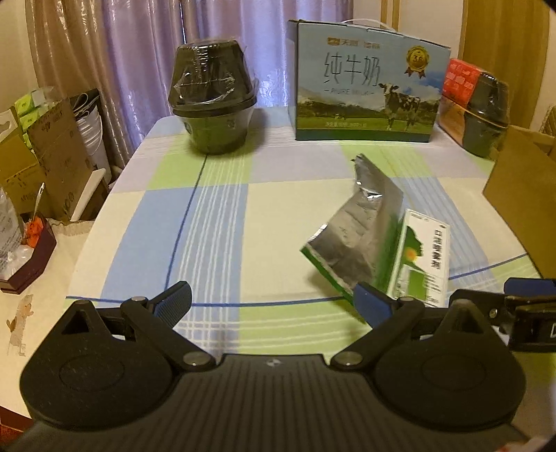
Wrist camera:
camera range to the point at 433,181: 34.2 centimeters.
proximity winner the point at 186,42 vs the point at 430,273: The point at 430,273.
camera distance difference the point at 329,172 vs the point at 368,237: 14.3 centimeters.
sensor-to-point at 395,167 distance: 36.4 centimeters.
